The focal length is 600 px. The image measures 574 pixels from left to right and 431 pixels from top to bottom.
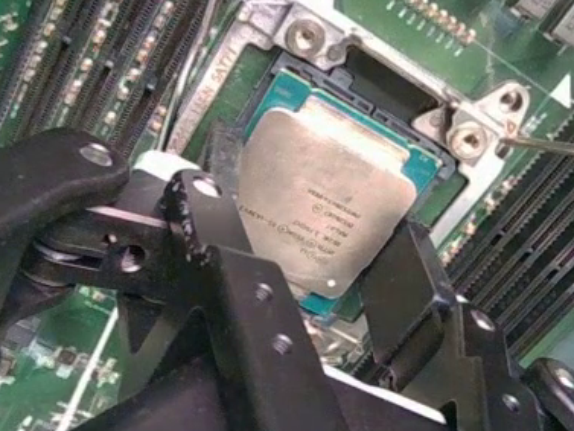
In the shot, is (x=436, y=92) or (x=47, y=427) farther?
(x=47, y=427)

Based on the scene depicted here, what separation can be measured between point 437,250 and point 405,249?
26mm

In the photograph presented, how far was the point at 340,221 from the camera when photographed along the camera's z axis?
0.484 feet

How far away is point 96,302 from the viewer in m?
0.169

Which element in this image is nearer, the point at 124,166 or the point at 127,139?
the point at 124,166

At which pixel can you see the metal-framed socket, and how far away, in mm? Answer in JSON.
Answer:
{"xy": [306, 23], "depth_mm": 131}

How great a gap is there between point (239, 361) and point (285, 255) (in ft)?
0.261

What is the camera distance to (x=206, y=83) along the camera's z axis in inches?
5.59

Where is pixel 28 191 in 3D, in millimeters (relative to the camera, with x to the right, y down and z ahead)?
(-37, -3, 86)

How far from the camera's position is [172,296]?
99mm

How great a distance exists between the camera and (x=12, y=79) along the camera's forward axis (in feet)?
0.449

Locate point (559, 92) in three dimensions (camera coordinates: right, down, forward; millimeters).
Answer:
(66, -30, 148)

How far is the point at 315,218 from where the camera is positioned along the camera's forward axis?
0.481 ft

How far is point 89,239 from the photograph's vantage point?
0.101m

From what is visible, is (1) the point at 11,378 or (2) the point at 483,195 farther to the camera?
(1) the point at 11,378

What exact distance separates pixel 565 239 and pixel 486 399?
0.090 m

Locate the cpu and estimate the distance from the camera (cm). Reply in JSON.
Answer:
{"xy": [346, 197], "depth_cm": 14.4}

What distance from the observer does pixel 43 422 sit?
188 mm

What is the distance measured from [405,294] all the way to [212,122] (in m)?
0.060
